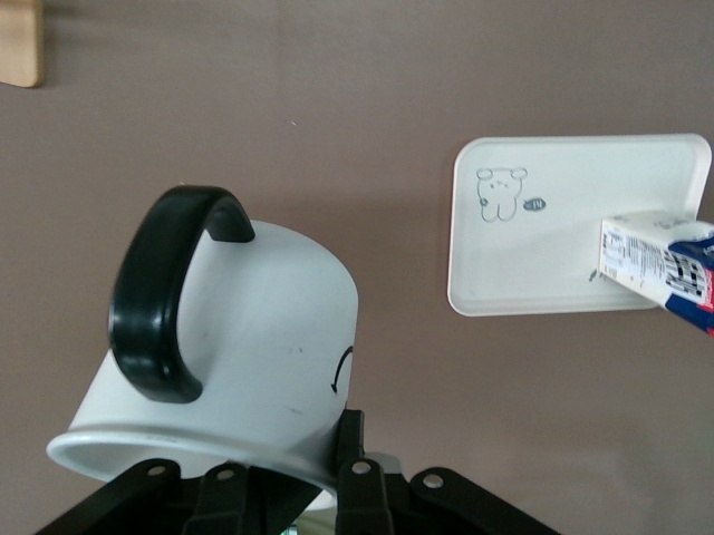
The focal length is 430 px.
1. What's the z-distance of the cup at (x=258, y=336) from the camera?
13.8 cm
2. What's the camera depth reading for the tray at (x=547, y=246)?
53.5 cm
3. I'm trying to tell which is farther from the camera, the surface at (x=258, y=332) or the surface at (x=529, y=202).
the surface at (x=529, y=202)
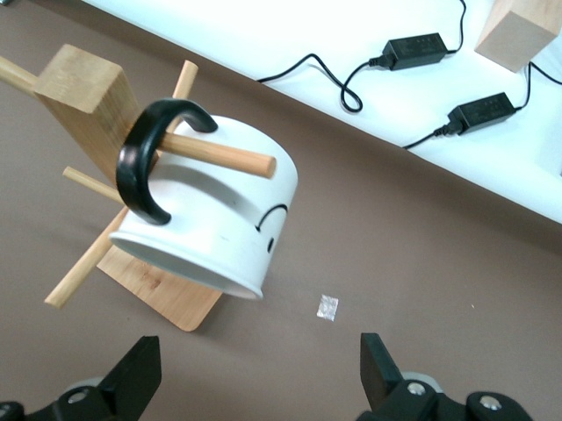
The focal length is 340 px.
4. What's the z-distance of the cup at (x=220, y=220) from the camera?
17.1 cm
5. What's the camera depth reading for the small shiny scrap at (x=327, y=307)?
45.4 cm
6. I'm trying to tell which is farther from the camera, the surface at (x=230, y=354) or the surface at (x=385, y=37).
the surface at (x=385, y=37)
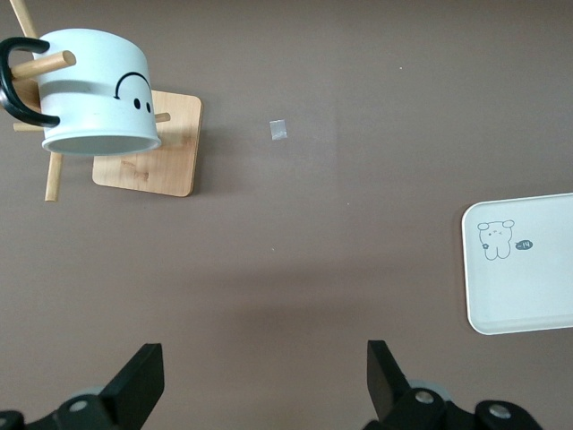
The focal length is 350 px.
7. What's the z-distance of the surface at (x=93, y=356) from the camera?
57.8 cm
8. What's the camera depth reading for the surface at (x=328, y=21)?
54.1 cm
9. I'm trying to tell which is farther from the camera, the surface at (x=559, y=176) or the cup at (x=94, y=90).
the surface at (x=559, y=176)
